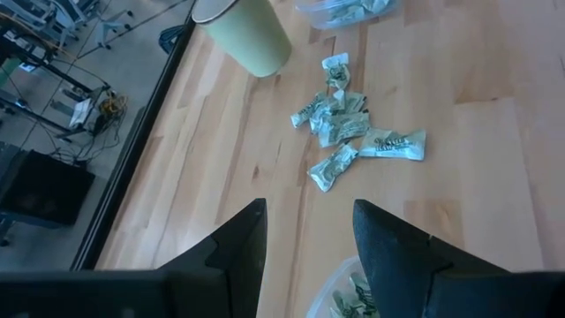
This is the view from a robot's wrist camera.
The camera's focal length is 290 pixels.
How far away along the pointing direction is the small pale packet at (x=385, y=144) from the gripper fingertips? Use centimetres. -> 16.6 cm along the approach axis.
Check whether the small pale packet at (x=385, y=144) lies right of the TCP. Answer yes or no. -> Yes
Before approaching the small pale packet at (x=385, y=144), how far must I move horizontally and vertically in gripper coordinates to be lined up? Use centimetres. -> Go 8.5 cm to the right and 2.3 cm down.
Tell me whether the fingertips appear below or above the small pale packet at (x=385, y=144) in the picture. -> The fingertips appear below the small pale packet at (x=385, y=144) in the picture.
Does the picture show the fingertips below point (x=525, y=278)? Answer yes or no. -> No.
